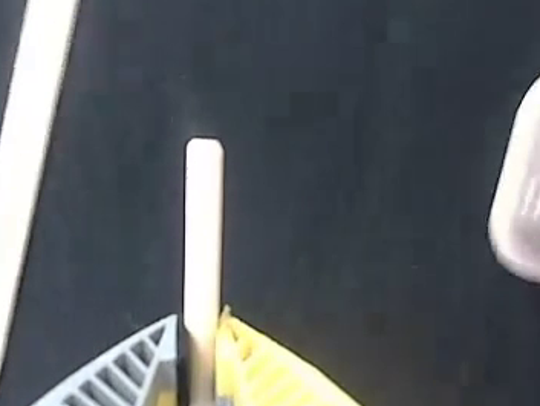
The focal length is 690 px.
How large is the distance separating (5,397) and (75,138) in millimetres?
107

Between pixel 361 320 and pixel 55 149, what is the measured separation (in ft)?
0.445

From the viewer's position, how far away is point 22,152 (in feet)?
0.888

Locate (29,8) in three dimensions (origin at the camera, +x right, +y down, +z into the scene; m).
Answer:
(-0.094, -0.076, 0.271)

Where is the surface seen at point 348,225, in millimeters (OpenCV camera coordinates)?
(29, 9, 262)

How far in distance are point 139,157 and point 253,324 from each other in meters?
0.078

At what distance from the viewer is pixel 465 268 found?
10.17 inches

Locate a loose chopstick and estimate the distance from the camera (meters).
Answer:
(26, 132), 0.271 meters

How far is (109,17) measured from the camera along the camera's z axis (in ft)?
0.883

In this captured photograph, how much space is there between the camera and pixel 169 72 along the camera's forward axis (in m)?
0.267

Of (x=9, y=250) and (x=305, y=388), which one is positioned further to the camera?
(x=9, y=250)

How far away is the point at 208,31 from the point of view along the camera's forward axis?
266 millimetres

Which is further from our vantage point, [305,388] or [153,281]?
[153,281]

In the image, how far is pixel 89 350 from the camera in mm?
268

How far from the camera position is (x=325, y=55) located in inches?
10.35

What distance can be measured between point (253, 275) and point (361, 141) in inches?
2.53

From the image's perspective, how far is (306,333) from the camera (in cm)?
26.2

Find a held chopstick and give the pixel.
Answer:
(204, 225)
